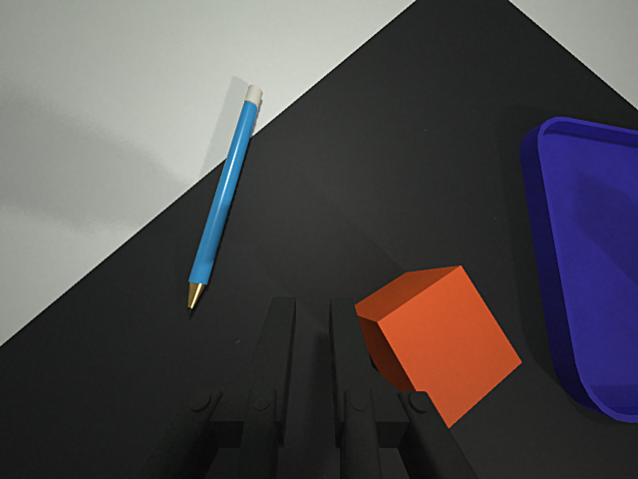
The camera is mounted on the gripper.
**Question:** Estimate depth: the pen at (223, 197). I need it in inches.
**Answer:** 4.9 inches.

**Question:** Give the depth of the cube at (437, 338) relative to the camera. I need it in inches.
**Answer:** 3.5 inches.

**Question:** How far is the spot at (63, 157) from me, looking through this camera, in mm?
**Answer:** 123 millimeters.

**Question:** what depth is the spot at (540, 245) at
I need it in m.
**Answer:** 0.155 meters.

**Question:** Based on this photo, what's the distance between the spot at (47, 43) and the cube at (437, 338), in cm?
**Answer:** 26.0 centimeters.

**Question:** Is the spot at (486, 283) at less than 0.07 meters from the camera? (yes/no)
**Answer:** No.

